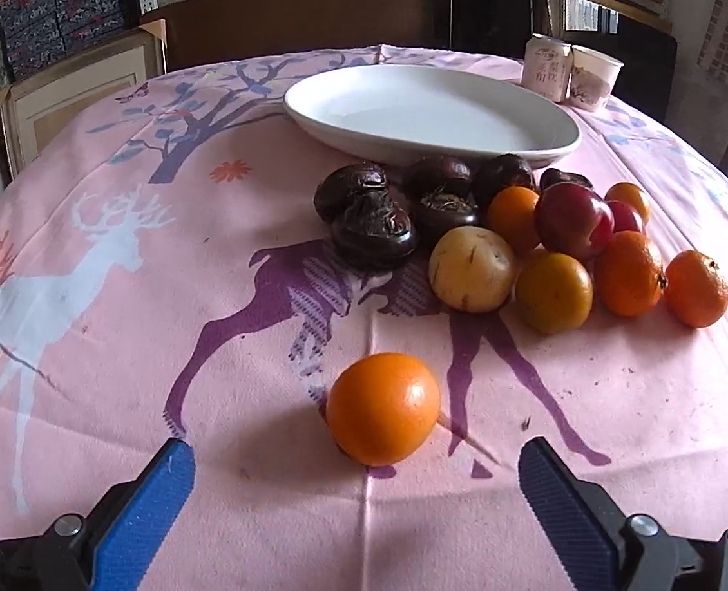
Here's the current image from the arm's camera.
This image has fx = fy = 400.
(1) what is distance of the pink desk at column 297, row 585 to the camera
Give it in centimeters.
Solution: 9.7
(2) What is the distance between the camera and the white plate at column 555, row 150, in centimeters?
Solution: 23.4
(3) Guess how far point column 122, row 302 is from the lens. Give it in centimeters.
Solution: 18.3
